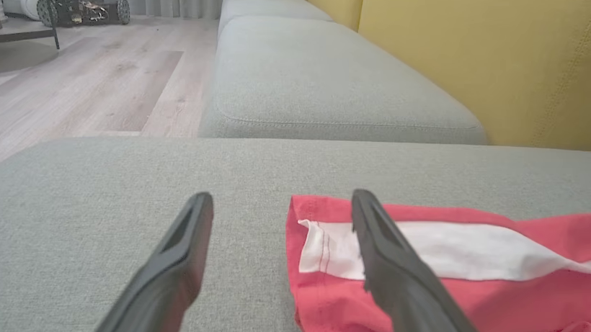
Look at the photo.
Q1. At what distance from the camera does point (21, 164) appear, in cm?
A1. Roughly 37.4 centimeters.

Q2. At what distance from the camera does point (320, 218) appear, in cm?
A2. Roughly 23.7 centimeters.

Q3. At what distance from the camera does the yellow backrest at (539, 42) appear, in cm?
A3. Roughly 64.1 centimeters.

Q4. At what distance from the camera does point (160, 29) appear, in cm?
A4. Roughly 282.1 centimeters.

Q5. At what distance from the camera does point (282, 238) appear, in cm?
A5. Roughly 28.8 centimeters.

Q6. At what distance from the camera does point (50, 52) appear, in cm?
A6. Roughly 201.7 centimeters.

